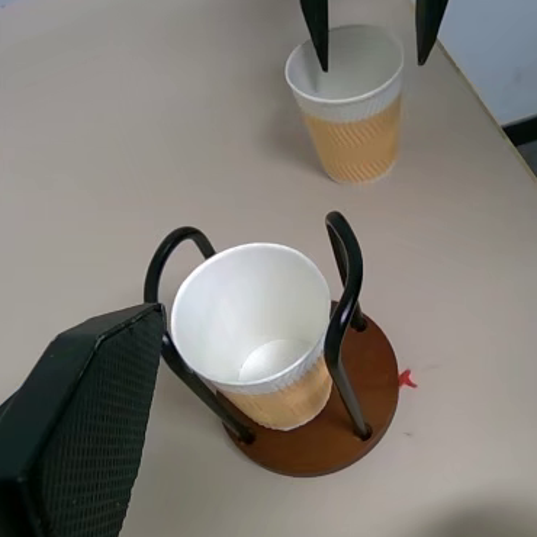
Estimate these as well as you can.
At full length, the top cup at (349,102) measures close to 9.8 cm.
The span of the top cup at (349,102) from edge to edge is 6.1 cm.
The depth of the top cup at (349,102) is 32.4 cm.
